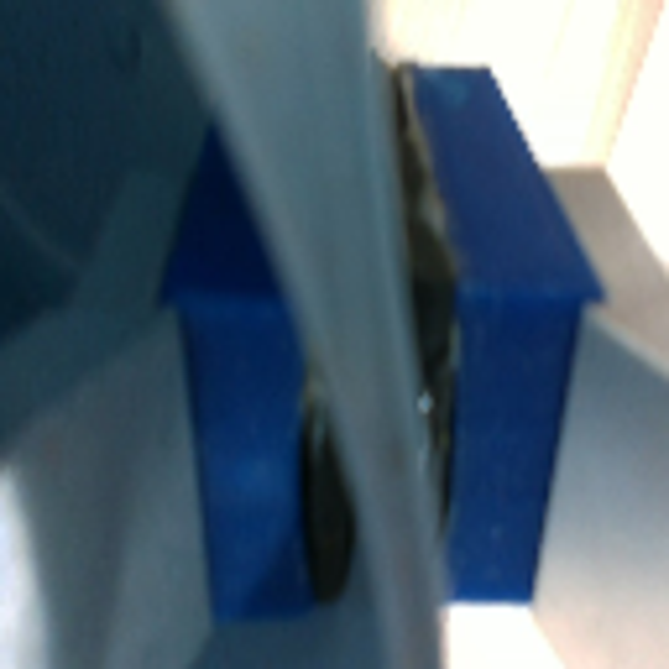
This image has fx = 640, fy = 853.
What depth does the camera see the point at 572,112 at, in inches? About 20.0 inches.
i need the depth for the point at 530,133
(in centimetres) 50.8 centimetres, roughly.
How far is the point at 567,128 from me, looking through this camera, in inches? The point at 567,128 sits about 20.1 inches away.
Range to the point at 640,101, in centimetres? Approximately 51.1 centimetres.
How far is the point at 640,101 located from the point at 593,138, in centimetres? Approximately 4.2 centimetres.
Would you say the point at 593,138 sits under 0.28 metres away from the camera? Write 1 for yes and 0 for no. 0
